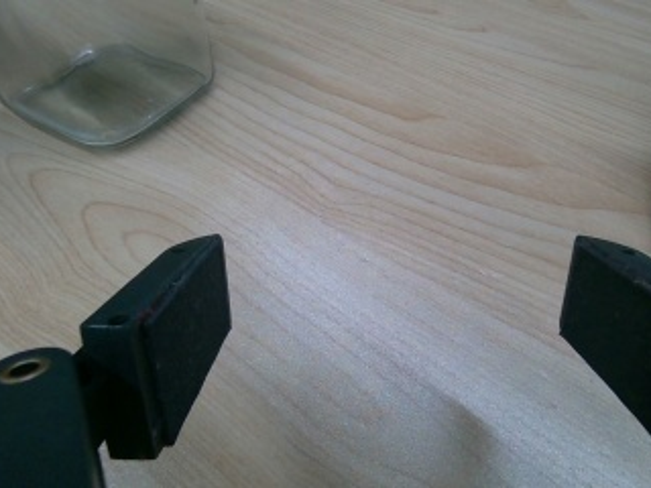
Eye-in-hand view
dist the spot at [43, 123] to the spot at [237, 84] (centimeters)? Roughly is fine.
I'd say 8 cm.
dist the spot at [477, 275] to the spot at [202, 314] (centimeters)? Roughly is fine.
I'd say 10 cm.
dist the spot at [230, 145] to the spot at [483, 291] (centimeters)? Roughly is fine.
I'd say 11 cm.
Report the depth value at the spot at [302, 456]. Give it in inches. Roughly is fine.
Looks like 4 in.
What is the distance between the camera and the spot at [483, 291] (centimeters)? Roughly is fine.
14 cm from the camera.
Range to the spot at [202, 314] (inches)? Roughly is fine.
3 in from the camera.
